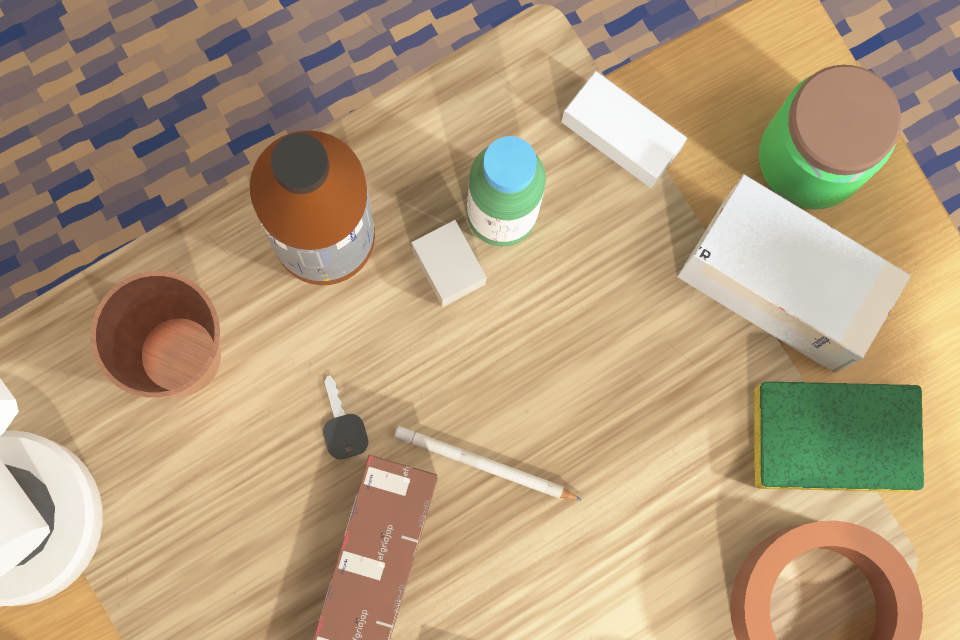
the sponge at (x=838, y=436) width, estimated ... 7 cm
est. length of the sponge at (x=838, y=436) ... 10 cm
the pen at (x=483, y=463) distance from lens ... 101 cm
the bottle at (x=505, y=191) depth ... 93 cm
